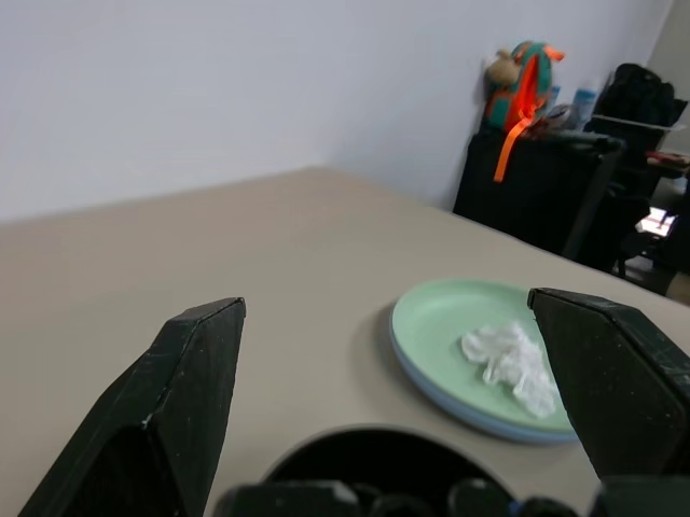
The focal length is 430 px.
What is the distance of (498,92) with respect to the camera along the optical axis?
118.4 cm

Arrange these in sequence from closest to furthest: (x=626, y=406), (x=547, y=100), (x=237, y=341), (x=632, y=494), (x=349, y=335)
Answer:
(x=632, y=494)
(x=626, y=406)
(x=237, y=341)
(x=349, y=335)
(x=547, y=100)

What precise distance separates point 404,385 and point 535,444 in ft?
0.321

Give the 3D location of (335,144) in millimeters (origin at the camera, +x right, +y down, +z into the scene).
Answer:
(-25, -232, 831)

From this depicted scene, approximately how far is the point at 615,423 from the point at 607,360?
11 millimetres

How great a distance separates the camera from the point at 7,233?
0.441 m

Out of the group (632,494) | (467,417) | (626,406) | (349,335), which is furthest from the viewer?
(349,335)

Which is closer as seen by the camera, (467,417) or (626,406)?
(626,406)

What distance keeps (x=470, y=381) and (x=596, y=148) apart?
938 mm

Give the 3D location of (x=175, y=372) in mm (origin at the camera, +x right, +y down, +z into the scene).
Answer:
(-27, 17, 65)

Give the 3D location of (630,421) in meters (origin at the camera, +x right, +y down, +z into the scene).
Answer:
(0.046, 0.026, 0.069)

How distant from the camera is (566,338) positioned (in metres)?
0.088

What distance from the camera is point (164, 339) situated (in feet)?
0.236

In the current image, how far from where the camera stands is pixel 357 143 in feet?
2.854

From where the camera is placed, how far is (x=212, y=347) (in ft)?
0.262

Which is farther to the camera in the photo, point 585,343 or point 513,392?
point 513,392

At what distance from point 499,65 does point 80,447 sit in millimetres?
1284

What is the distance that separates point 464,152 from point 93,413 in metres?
1.289

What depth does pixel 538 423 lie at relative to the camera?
10.98 inches

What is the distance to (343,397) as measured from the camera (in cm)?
31.1

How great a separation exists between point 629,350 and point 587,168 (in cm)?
114.1

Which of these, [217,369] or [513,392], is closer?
[217,369]

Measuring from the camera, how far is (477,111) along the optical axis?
3.925ft
